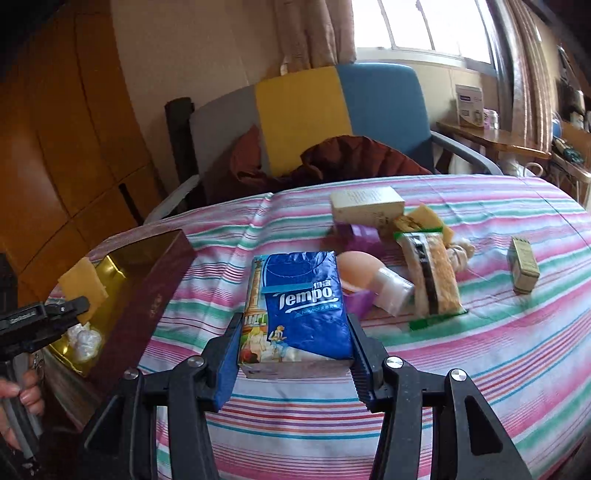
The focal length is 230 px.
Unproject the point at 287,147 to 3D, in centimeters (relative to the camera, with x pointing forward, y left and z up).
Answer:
(90.6, 2.7, 47.7)

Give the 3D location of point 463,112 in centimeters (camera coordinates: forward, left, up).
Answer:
(73.0, -86.7, 74.3)

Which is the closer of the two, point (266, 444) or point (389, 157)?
point (266, 444)

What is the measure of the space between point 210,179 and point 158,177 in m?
0.616

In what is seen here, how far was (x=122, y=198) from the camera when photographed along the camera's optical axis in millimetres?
1007

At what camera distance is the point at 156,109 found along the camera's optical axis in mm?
1024

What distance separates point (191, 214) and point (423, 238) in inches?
20.63

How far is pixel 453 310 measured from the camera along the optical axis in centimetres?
16.5

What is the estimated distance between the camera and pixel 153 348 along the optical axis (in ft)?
0.732

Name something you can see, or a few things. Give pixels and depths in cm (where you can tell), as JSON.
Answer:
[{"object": "small tin", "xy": [523, 269]}, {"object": "striped cloth", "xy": [480, 369]}, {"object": "cream box", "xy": [366, 205], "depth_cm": 27.0}, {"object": "blue Tempo tissue pack", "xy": [299, 306], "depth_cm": 10.8}, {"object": "peach sponge", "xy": [357, 271], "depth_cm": 20.4}]

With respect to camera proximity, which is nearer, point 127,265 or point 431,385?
point 431,385

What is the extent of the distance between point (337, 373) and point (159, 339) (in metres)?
0.232

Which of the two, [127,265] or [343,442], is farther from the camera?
[127,265]

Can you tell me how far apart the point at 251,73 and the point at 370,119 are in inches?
27.87

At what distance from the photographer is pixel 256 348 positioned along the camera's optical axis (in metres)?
0.094

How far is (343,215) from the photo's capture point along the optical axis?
0.279 meters

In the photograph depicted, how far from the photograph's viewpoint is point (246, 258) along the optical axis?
1.083 ft

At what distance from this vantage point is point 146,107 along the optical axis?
100.8cm
